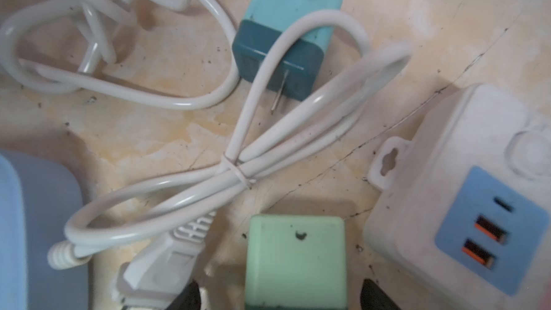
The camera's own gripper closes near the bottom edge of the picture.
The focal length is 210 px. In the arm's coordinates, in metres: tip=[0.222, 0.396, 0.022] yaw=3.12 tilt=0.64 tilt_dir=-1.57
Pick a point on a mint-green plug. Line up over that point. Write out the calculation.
Mint-green plug: pixel (295, 272)
Going straight down, the gripper lands at: (276, 295)
Offset right in the picture ≈ 0.008 m
Offset up in the picture ≈ 0.013 m
Picture right, in the arm's axes = (cos(yaw), sin(yaw)) = (cos(3.12), sin(3.12)) = (-1.000, 0.022)
Picture up, in the arm's axes = (-sin(yaw), cos(yaw)) = (-0.022, -1.000)
Move = offset right * picture right + offset up * picture up = 0.008 * (-1.000, 0.022) + 0.013 * (-0.022, -1.000) = (-0.008, -0.013) m
New position = tip + move = (0.222, 0.396) + (-0.008, -0.013) = (0.214, 0.383) m
Length of the move = sqrt((-0.008)^2 + (-0.013)^2) = 0.015 m
Lined up before the move (within 0.02 m)? 0.015 < 0.02, so yes
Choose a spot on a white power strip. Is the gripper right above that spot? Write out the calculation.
White power strip: pixel (460, 194)
Going straight down, the gripper lands at: (276, 295)
Offset right in the picture ≈ 0.070 m
Offset up in the picture ≈ 0.042 m
Picture right, in the arm's axes = (cos(yaw), sin(yaw)) = (cos(3.12), sin(3.12)) = (-1.000, 0.022)
Picture up, in the arm's axes = (-sin(yaw), cos(yaw)) = (-0.022, -1.000)
Move = offset right * picture right + offset up * picture up = 0.070 * (-1.000, 0.022) + 0.042 * (-0.022, -1.000) = (-0.071, -0.040) m
New position = tip + move = (0.222, 0.396) + (-0.071, -0.040) = (0.151, 0.356) m
Length of the move = sqrt((-0.071)^2 + (-0.040)^2) = 0.081 m
Lined up (within 0.02 m)? 0.081 >= 0.02, so no
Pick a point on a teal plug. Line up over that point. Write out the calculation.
Teal plug: pixel (312, 60)
Going straight down, the gripper lands at: (276, 295)
Offset right in the picture ≈ 0.016 m
Offset up in the picture ≈ 0.095 m
Picture right, in the arm's axes = (cos(yaw), sin(yaw)) = (cos(3.12), sin(3.12)) = (-1.000, 0.022)
Picture up, in the arm's axes = (-sin(yaw), cos(yaw)) = (-0.022, -1.000)
Move = offset right * picture right + offset up * picture up = 0.016 * (-1.000, 0.022) + 0.095 * (-0.022, -1.000) = (-0.018, -0.095) m
New position = tip + move = (0.222, 0.396) + (-0.018, -0.095) = (0.204, 0.301) m
Length of the move = sqrt((-0.018)^2 + (-0.095)^2) = 0.097 m
Lined up before the move (within 0.02 m)? 0.097 >= 0.02, so no
